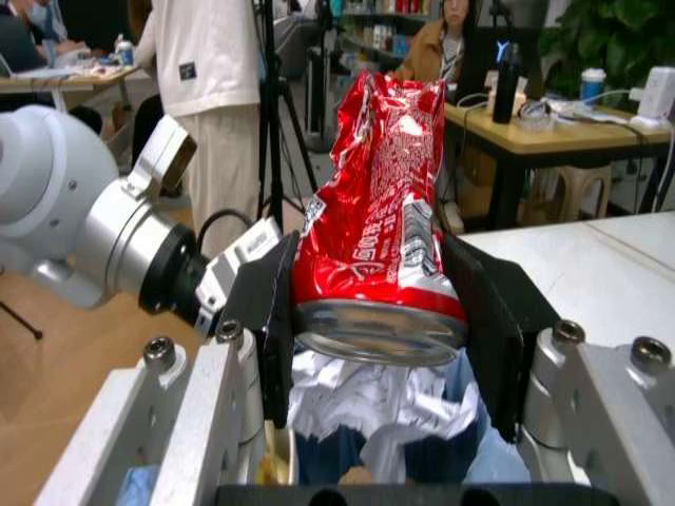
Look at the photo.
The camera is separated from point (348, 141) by 14.2 centimeters.
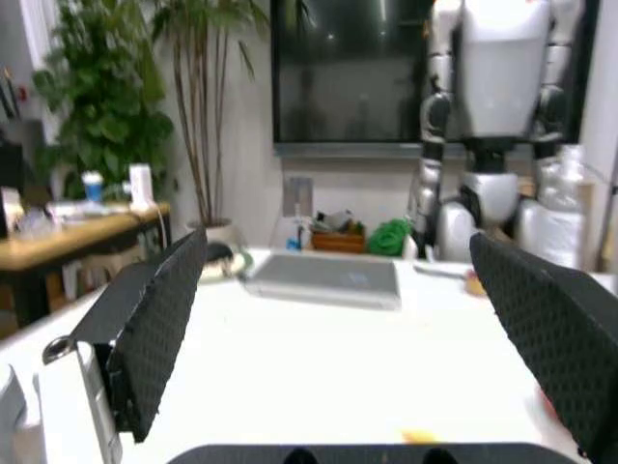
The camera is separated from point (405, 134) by 209.9 centimeters.
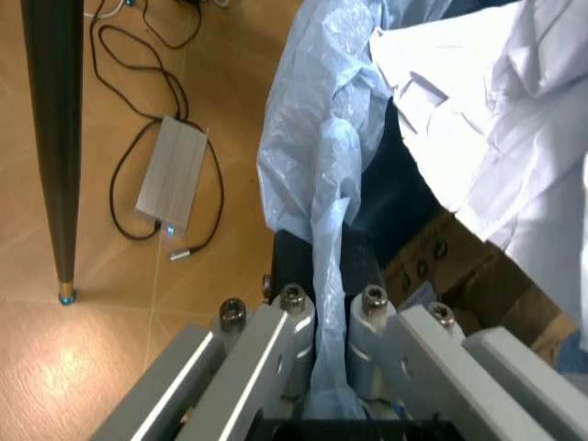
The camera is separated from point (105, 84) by 86.9 centimeters.
